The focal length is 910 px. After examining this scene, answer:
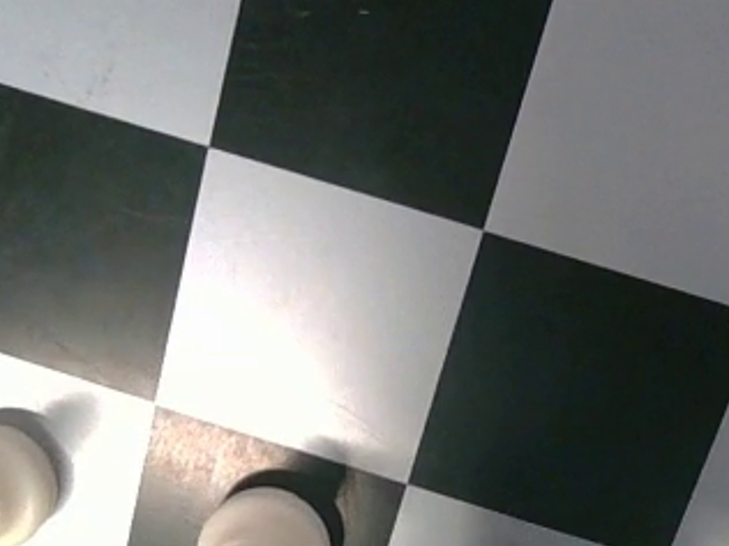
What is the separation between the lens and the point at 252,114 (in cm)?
10.0

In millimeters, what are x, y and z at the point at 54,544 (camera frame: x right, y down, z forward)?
(-39, 35, 117)

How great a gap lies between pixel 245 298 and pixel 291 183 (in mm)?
14

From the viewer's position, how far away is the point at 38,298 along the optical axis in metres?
0.110

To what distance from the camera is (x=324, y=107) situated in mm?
98

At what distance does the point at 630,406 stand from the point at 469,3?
1.84 inches

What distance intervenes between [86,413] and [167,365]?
0.041 feet

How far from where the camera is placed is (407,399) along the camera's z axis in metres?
0.103

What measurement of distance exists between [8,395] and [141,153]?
3.5 cm

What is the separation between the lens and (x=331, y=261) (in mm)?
102

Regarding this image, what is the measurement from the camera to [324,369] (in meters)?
0.104

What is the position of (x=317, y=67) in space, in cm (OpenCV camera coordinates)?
(-0.5, -2.2, 9.8)

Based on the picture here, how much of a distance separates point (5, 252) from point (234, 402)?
0.032 metres

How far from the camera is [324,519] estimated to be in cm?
10.8

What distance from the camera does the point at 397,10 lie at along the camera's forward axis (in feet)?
0.311

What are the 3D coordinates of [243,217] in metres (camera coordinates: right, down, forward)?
(-0.013, -0.006, 0.103)

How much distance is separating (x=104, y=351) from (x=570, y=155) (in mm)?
59

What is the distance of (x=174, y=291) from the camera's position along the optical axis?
10.6cm
